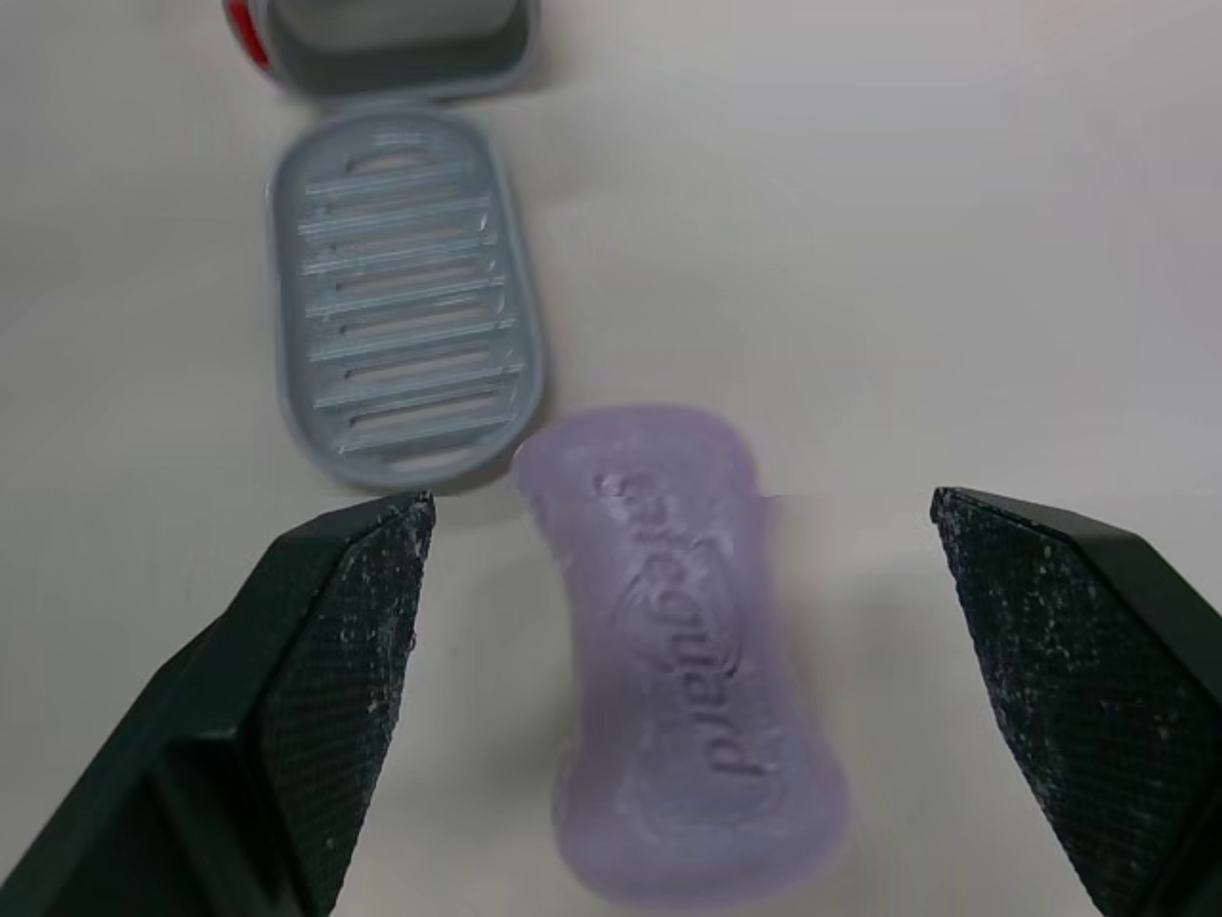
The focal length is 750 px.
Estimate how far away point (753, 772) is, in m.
0.110
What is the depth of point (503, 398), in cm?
15.6
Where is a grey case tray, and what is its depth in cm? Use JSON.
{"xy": [409, 342], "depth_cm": 16.1}
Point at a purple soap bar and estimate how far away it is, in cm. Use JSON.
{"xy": [701, 797], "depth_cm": 10.9}
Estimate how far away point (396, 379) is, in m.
0.158
